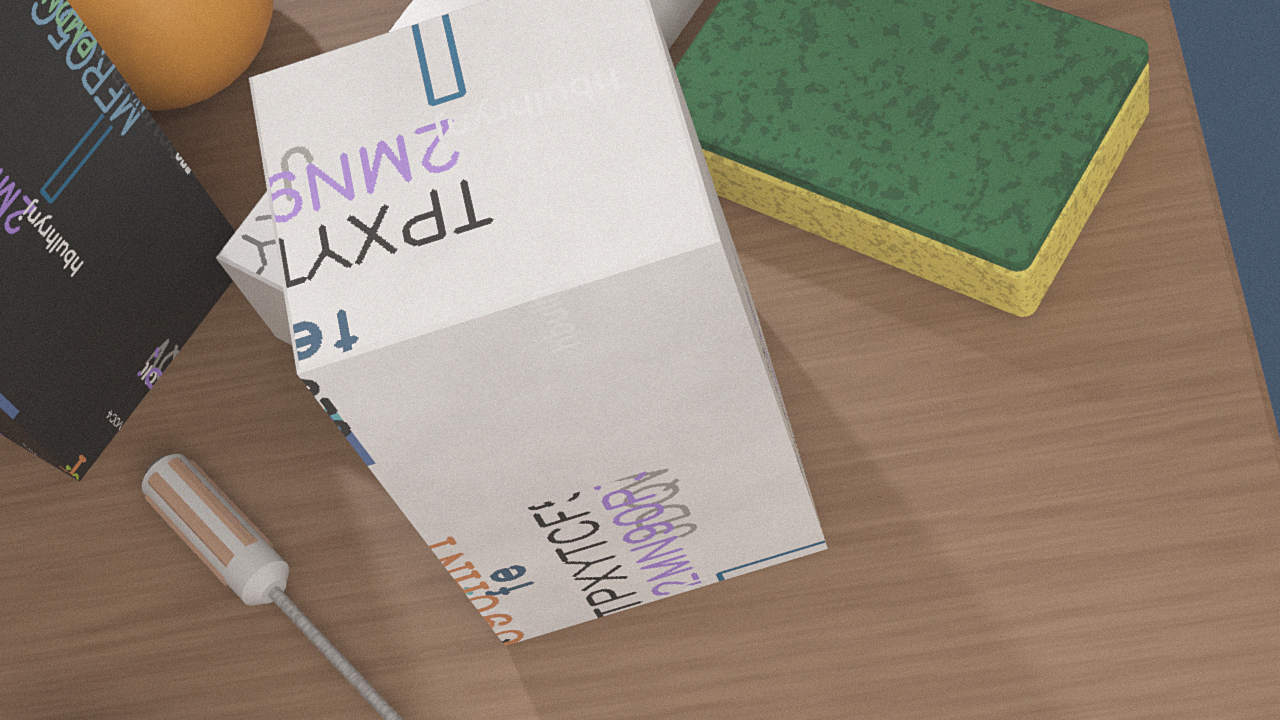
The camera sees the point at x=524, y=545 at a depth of 42 cm.
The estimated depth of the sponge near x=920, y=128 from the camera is 47 cm.
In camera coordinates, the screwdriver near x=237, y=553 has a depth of 47 cm.
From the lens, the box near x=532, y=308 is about 35 cm away.
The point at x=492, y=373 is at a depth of 36 cm.
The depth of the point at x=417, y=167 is 36 cm.
